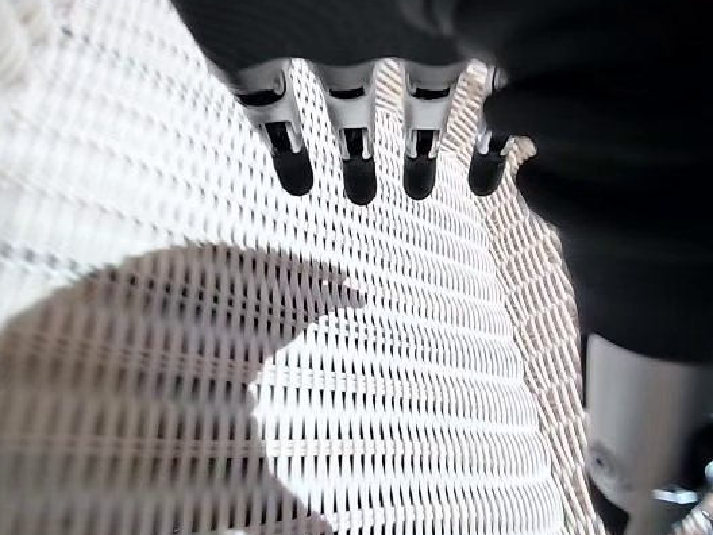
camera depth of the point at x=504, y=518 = 21 centimeters
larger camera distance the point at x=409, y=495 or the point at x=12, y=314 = The point at x=409, y=495
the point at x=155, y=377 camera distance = 14 centimeters
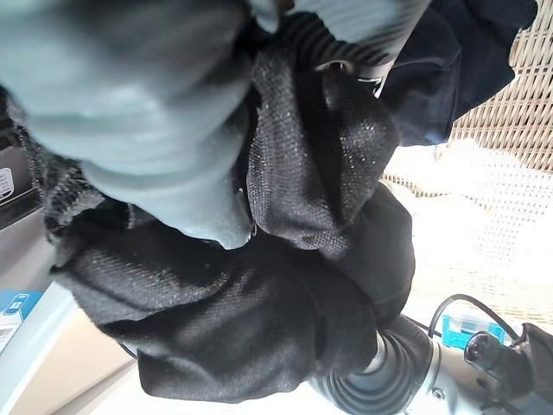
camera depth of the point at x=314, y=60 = 6 centimeters
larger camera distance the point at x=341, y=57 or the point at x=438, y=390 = The point at x=438, y=390
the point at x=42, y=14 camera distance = 3 centimeters
